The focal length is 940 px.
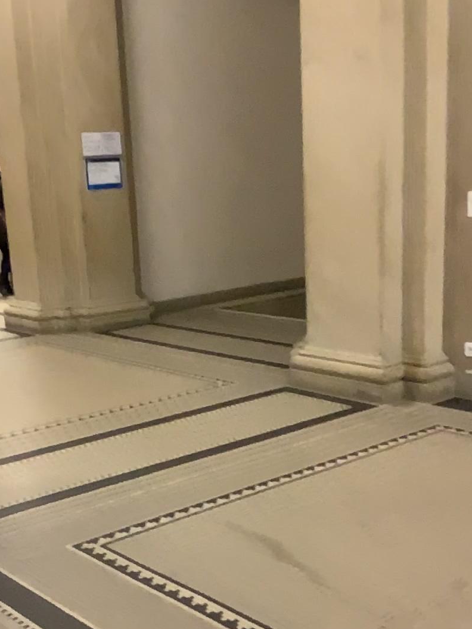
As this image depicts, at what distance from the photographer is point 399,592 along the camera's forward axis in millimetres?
3211

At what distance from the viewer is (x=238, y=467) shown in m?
4.53

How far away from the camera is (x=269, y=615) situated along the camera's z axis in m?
3.07

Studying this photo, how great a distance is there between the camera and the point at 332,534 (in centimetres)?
371

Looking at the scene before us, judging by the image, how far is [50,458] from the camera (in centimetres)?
474

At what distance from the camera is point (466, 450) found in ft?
15.3

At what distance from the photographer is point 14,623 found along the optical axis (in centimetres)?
308

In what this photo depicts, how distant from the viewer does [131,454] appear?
475cm

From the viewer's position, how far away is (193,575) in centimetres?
339
